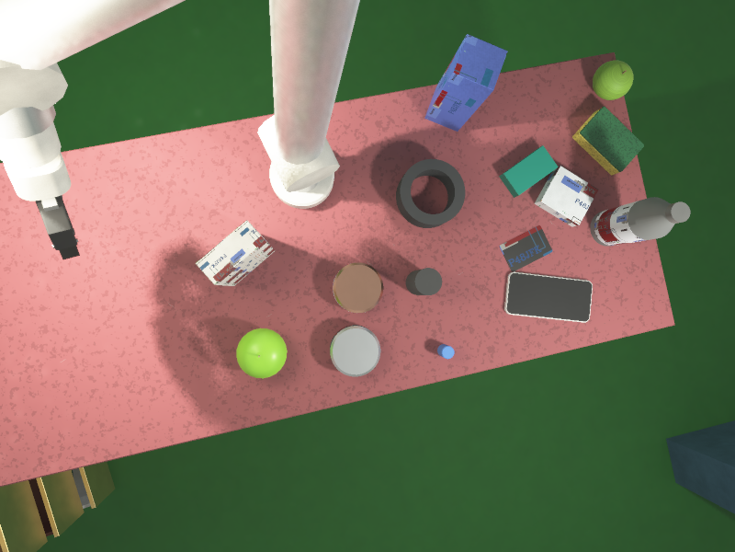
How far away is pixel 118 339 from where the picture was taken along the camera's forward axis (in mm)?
876

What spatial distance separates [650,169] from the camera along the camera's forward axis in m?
1.785

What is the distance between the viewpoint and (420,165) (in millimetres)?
886

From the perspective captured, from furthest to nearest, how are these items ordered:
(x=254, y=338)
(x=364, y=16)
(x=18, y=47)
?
(x=364, y=16) > (x=254, y=338) > (x=18, y=47)

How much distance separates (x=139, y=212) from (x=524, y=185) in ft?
2.175

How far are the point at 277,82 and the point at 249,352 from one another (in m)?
0.470

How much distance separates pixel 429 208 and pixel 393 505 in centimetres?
111.8

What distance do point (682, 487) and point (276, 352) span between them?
1.621 m

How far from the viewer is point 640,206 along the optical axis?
0.823m

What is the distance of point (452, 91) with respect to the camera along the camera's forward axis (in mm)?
799

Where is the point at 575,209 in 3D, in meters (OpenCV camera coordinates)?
(0.368, -0.118, 0.931)

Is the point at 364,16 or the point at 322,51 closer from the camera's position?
the point at 322,51

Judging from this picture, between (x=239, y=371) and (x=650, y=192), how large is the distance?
5.050 ft

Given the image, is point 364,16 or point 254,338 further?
point 364,16

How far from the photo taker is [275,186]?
875 millimetres

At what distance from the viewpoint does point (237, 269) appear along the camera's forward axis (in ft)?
2.495

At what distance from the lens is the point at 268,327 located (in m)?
0.901

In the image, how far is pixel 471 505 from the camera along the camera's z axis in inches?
66.52

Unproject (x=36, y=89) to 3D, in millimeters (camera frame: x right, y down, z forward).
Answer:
(-271, -152, 432)

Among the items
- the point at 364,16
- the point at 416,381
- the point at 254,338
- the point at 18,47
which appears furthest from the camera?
the point at 364,16

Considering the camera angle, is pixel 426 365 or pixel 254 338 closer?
pixel 254 338

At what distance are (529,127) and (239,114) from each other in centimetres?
101.8

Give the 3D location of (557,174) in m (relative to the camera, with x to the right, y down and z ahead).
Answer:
(0.335, -0.179, 0.930)
